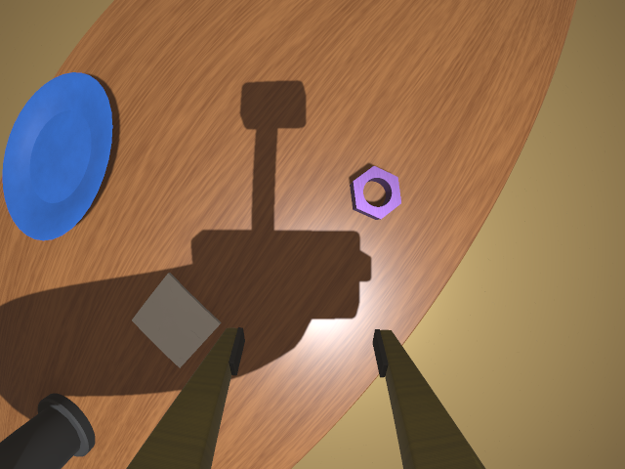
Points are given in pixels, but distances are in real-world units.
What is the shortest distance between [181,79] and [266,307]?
0.772 feet

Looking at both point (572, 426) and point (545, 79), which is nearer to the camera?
point (545, 79)

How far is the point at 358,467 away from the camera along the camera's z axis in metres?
1.118

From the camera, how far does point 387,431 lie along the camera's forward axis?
3.666ft

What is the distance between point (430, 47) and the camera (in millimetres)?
270

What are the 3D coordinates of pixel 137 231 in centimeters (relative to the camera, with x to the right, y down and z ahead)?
(-16.7, -0.3, 26.6)

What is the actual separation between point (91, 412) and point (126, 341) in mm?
131

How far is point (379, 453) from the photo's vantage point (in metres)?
1.119

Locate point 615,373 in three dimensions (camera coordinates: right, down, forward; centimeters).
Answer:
(191.1, 87.7, 115.6)

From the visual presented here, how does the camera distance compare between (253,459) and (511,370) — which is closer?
(253,459)

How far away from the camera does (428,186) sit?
0.891 feet

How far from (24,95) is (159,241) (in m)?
1.777

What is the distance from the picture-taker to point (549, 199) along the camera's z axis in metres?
1.120

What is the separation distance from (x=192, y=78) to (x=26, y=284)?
313mm

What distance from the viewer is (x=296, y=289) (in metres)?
0.270

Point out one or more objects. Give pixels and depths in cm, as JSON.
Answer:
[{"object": "nut", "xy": [389, 190], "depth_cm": 25.7}, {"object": "plate", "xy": [58, 155], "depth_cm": 25.8}, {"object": "tile", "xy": [175, 320], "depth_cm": 26.4}]

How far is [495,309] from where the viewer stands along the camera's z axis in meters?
1.120

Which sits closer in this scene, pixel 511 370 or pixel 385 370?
pixel 385 370
